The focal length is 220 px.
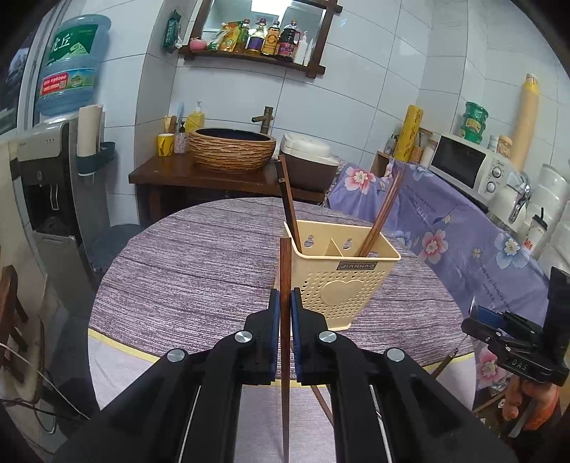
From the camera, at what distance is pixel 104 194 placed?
2.274ft

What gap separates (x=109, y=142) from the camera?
57.4cm

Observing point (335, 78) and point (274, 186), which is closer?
point (274, 186)

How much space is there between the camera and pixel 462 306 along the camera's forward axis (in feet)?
1.891

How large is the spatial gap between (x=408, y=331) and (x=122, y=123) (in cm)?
108.6

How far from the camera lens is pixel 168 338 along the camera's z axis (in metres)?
0.242

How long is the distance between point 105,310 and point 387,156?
56.41 inches

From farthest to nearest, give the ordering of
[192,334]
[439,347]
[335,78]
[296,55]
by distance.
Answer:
[335,78] → [296,55] → [439,347] → [192,334]

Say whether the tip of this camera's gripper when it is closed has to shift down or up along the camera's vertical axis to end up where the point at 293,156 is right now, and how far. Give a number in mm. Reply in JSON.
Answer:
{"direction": "up", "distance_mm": 332}

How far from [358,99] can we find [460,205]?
82.9 cm

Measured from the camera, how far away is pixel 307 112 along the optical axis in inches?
42.04

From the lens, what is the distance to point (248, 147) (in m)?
0.742

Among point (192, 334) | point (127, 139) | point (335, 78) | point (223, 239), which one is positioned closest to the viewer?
point (192, 334)

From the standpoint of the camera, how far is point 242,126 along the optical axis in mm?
1053

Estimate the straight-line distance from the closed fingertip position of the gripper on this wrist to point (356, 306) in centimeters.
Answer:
20.0

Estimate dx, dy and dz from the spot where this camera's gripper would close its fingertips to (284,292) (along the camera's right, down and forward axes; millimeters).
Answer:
(0, -4, -8)

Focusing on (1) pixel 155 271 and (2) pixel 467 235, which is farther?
(2) pixel 467 235

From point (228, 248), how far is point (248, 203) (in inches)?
8.66

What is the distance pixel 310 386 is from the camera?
23.3cm

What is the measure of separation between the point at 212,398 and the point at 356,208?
0.879 meters

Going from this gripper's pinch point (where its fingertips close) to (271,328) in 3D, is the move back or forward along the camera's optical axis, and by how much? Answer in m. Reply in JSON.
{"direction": "back", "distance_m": 0.049}

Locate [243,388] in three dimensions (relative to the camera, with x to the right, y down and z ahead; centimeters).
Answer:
(-5.1, 17.9, 21.5)

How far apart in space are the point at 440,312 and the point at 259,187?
2.281 feet

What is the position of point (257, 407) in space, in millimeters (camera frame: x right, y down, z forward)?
(-33, 195, 198)

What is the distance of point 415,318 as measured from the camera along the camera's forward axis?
1.202 ft

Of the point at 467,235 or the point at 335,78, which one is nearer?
the point at 467,235

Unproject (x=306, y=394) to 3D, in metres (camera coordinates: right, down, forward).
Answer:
(0.027, 0.194, 0.223)
